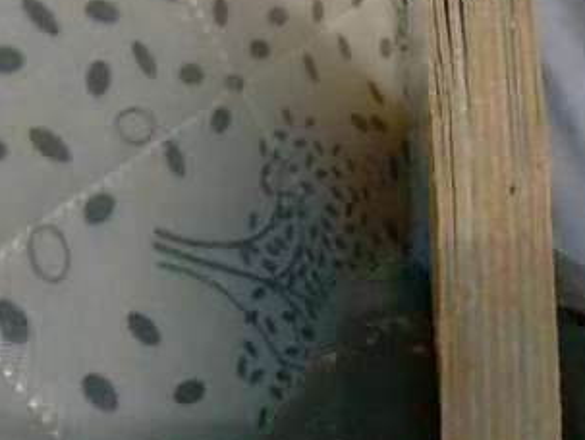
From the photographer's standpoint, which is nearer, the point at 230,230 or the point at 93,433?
the point at 93,433

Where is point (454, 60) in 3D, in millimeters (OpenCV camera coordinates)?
(15, -14, 70)

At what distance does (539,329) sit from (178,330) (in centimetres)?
10.2

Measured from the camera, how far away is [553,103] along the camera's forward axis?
0.194 m

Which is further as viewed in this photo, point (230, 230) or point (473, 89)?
point (230, 230)

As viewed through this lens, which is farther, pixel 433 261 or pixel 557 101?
pixel 557 101

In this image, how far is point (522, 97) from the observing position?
68mm

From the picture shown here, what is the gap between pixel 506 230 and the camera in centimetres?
6.3

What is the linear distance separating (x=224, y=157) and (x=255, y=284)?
0.028 meters

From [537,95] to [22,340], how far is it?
0.311ft

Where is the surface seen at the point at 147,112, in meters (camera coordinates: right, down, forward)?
(-0.028, -0.021, 0.159)

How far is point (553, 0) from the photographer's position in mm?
202

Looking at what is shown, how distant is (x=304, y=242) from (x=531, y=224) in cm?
12.2

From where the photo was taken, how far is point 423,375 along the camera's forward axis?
0.064m

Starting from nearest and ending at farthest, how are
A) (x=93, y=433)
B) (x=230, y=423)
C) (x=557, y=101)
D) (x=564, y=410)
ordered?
1. (x=564, y=410)
2. (x=93, y=433)
3. (x=230, y=423)
4. (x=557, y=101)

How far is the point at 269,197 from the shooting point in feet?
0.588

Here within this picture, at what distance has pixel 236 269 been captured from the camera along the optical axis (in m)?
0.167

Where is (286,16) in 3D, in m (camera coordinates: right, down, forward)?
(-0.001, -0.050, 0.198)

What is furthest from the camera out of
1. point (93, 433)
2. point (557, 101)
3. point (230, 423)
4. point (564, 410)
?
point (557, 101)

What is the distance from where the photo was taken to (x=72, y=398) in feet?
0.441

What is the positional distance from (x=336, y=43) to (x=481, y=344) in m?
0.161

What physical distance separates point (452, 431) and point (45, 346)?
0.297ft

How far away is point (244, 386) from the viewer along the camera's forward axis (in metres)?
0.161
